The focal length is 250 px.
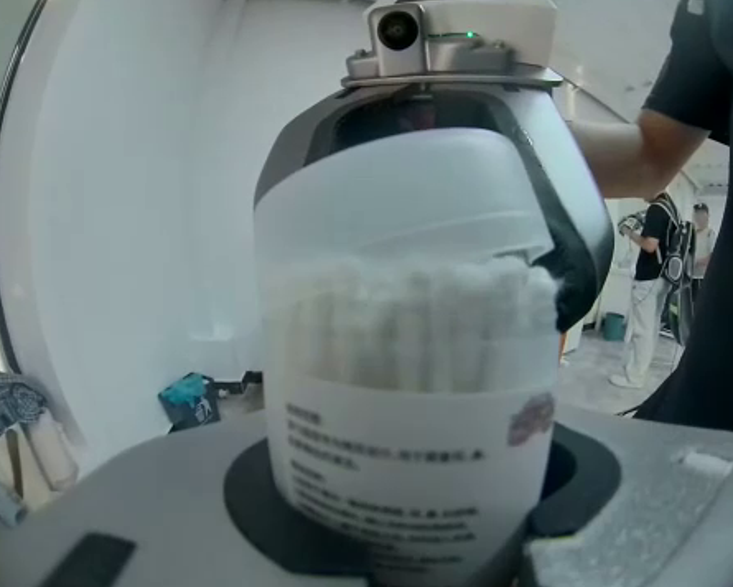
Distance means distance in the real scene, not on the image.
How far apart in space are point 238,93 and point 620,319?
3851 millimetres

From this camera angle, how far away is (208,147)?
4.332 feet

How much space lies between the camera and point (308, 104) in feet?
4.378

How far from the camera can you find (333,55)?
1.244 m

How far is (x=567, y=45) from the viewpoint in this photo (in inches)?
42.89

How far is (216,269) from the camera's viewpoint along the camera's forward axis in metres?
1.531

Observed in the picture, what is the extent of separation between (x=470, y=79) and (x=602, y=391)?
7.029ft

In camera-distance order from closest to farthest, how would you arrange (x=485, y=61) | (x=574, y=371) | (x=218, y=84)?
(x=485, y=61) < (x=218, y=84) < (x=574, y=371)

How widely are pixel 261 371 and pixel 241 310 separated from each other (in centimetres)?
45.6

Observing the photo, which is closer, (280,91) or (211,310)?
(280,91)

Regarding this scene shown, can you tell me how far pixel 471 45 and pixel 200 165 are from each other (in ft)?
5.926

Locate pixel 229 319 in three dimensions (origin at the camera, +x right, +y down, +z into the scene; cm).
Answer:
(-90.5, 18.0, 162.4)

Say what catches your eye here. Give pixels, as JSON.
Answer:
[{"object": "cotton swab container", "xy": [401, 401]}]

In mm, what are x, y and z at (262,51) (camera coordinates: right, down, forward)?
(-780, -1513, 1177)

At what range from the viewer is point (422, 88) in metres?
0.082

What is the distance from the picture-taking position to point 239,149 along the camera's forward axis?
1356mm

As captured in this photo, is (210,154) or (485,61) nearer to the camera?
(485,61)

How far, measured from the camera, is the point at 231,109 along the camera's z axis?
1273 millimetres
